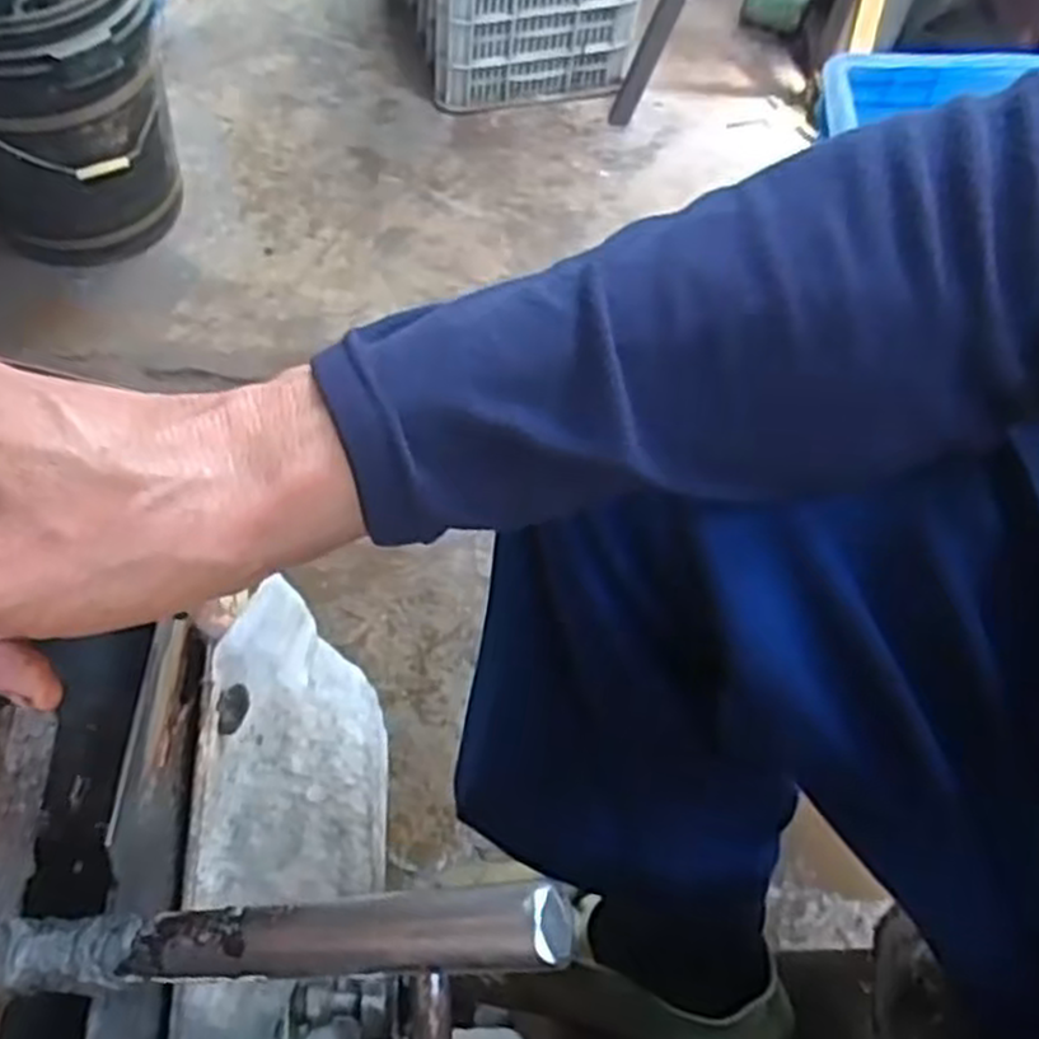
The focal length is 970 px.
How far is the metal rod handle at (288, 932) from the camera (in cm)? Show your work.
Endpoints: (4, 964), (576, 925)
Physical size ≈ 15.2 cm
Apparent size = sqrt((576 - 4)^2 + (964 - 925)^2) = 573 px
Depth = focal length * physical size / apparent size = 970 * 15.2 / 573 = 25.7 cm
